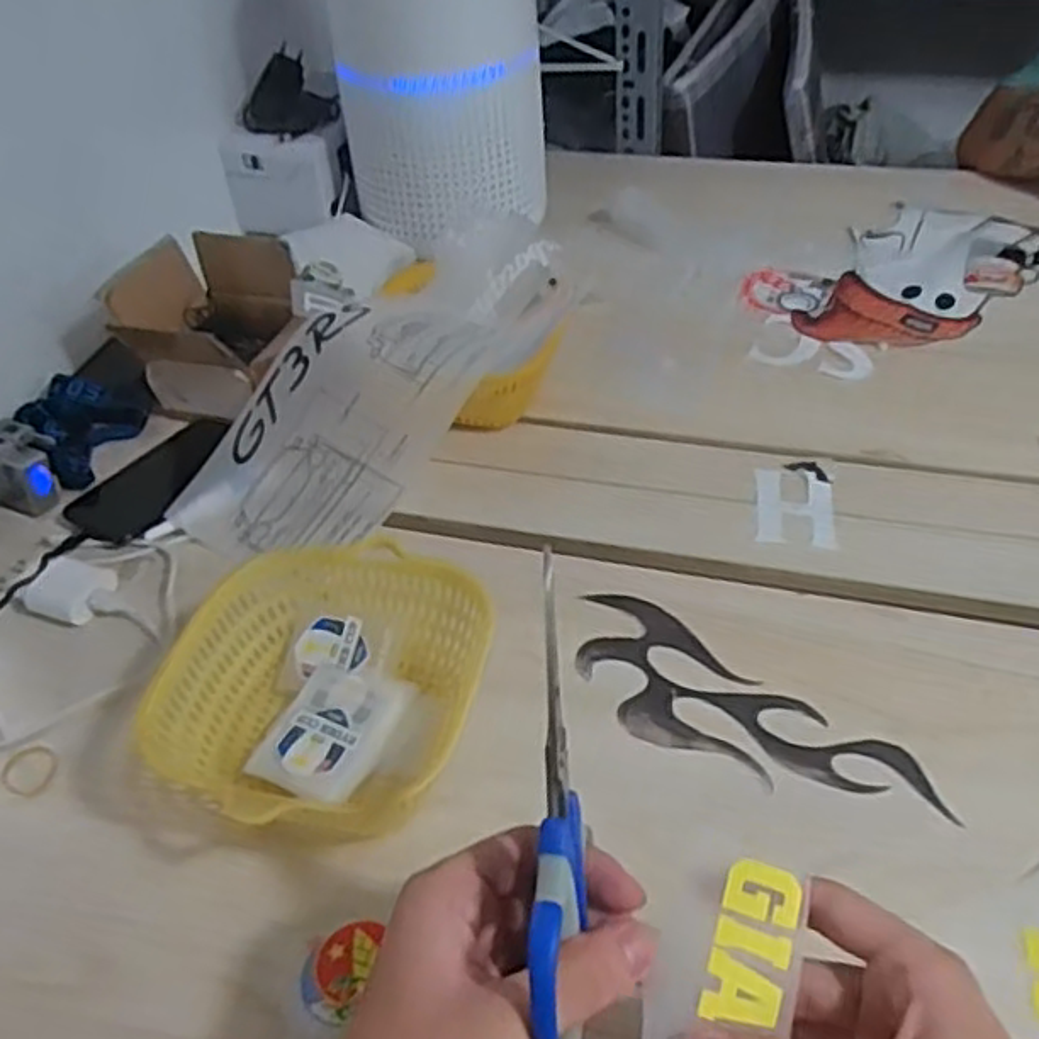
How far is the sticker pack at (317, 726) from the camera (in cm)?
52.6
